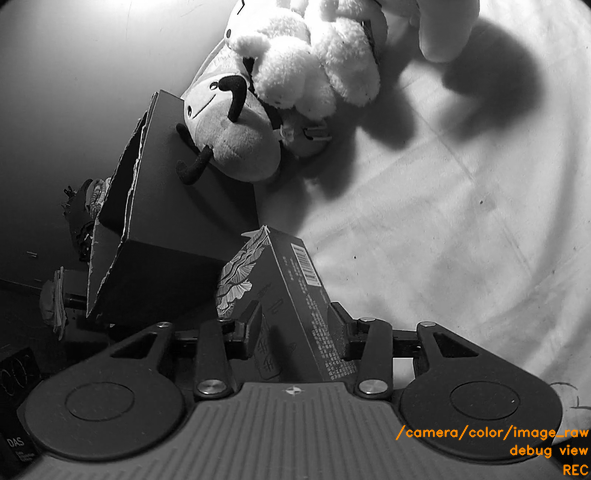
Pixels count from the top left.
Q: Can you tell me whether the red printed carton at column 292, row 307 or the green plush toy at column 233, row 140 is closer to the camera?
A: the red printed carton
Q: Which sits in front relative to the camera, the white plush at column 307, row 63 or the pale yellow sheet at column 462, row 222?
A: the pale yellow sheet
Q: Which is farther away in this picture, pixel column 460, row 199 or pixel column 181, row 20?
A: pixel column 181, row 20
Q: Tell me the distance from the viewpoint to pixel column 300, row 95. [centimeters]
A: 17.8 centimetres
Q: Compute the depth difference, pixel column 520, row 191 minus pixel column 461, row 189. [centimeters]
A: -2.8 centimetres
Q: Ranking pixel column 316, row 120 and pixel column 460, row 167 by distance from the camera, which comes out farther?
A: pixel column 316, row 120
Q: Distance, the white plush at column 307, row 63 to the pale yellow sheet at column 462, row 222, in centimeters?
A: 15.0 centimetres
